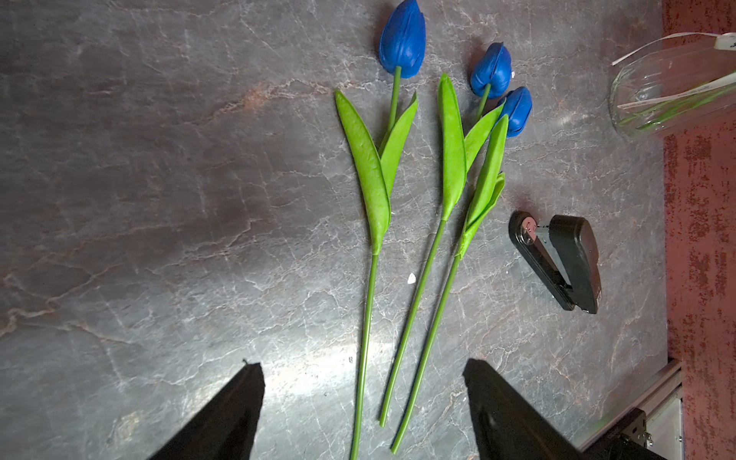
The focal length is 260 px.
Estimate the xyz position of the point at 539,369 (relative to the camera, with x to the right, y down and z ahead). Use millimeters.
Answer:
(205, 155, 303)

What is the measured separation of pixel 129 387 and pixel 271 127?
0.16m

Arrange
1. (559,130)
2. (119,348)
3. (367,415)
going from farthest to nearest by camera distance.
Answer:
(559,130)
(367,415)
(119,348)

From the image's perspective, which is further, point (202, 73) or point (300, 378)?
point (300, 378)

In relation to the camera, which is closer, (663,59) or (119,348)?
(119,348)

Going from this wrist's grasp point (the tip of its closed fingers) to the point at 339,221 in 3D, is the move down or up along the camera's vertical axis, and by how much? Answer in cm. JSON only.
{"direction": "up", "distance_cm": 5.5}

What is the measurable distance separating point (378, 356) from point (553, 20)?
41.8 cm

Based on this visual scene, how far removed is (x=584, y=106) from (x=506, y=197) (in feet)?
0.69

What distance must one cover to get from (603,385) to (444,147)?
42.4 centimetres

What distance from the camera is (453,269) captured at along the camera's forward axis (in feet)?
0.75

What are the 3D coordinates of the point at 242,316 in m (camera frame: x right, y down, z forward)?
(-0.076, 0.051, 0.159)

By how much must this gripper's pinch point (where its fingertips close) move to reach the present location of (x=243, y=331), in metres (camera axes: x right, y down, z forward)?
(-0.075, 0.009, 0.064)

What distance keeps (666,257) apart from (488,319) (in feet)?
1.70

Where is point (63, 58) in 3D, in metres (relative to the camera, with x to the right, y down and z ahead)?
(-0.145, -0.077, 0.124)

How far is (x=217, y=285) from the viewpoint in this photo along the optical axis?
6.03 inches

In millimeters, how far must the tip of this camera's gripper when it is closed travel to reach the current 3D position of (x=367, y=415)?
134

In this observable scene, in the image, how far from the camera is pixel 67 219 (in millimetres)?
125

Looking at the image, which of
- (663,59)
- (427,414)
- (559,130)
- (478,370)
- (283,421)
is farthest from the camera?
(663,59)

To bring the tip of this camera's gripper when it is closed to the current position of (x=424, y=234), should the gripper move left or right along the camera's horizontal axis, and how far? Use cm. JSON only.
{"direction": "right", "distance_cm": 5.1}

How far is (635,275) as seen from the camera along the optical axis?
431 millimetres

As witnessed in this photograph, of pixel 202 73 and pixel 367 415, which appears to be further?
pixel 367 415

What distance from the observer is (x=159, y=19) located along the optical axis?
0.463 feet

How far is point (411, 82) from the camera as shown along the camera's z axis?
0.22 metres

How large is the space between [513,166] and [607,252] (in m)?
0.24

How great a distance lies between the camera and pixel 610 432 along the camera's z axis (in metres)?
0.37

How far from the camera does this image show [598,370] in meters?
0.37

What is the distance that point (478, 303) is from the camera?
257 mm
